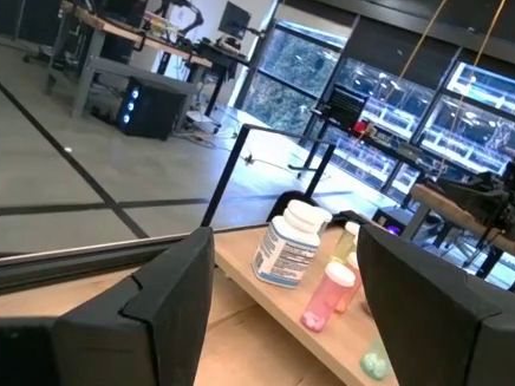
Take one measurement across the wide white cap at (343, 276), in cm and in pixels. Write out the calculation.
True span ≈ 2.8 cm
Edge pixels: (326, 266), (353, 282)
Apparent span = sqrt((353 - 326)^2 + (282 - 266)^2) = 31 px
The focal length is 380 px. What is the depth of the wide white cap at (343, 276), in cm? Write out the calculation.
Depth = focal length * true span / apparent span = 380 * 2.8 / 31 = 34.3 cm
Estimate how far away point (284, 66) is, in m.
4.951
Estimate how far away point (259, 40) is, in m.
4.996
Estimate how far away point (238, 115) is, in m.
5.176
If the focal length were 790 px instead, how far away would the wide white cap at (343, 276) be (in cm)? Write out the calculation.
Depth = focal length * true span / apparent span = 790 * 2.8 / 31 = 71.4 cm
